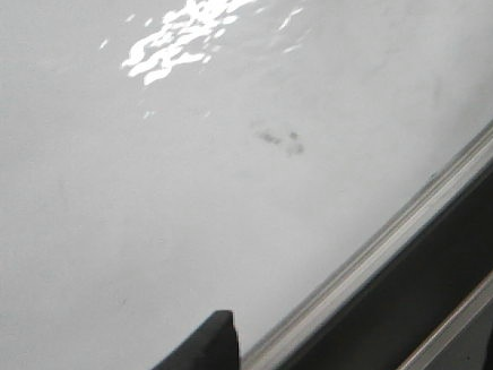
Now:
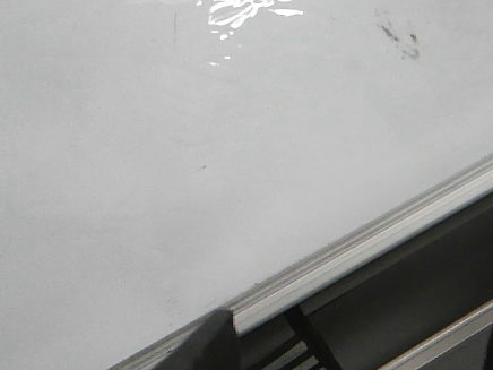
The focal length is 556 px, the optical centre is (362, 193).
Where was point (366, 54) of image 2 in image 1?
[253, 161]
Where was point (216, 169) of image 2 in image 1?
[135, 302]
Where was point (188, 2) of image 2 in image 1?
[69, 164]
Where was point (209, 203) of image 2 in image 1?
[136, 334]
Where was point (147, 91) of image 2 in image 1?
[50, 252]
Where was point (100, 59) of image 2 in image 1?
out of view
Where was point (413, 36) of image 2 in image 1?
[293, 135]
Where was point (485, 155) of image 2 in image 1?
[388, 216]
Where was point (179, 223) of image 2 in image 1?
[111, 360]
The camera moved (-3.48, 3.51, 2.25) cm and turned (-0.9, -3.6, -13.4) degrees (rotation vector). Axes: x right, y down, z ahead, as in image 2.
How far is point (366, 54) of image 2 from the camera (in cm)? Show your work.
Same point in image 1: (253, 161)
Lens distortion: small
Without the rotation = (253, 161) rotated by (0.9, 3.6, 13.4) degrees = (300, 133)
Parallax in y = 133 − 54 = 79 px
Pixels from centre = 133 − 193 = -60 px
Depth = (focal length × move down − pixels from centre × move ahead) ÷ parallax = (556 × 3.51 − (-60) × 2.25) ÷ 79 = (1951.56 − (-135)) ÷ 79 = 2086.56 ÷ 79 = 26.4 cm
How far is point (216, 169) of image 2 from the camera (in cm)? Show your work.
Same point in image 1: (135, 302)
Lens distortion: small
Without the rotation = (135, 302) rotated by (0.9, 3.6, 13.4) degrees = (158, 240)
Parallax in y = 240 − 169 = 71 px
Pixels from centre = 240 − 193 = 47 px
Depth = (focal length × move down − pixels from centre × move ahead) ÷ parallax = (556 × 3.51 − 47 × 2.25) ÷ 71 = (1951.56 − 105.75) ÷ 71 = 1845.81 ÷ 71 = 26.0 cm
